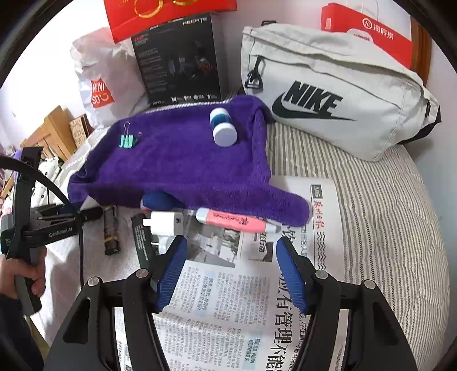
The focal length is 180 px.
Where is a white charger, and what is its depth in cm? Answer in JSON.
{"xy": [166, 223], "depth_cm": 16.9}
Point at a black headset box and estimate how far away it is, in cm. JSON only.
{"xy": [180, 60], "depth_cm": 30.6}
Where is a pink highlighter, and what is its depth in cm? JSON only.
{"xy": [237, 223], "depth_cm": 18.1}
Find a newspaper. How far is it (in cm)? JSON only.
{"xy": [228, 300], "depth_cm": 14.1}
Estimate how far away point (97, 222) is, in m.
0.208
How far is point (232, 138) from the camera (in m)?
0.258
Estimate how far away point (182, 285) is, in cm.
15.3
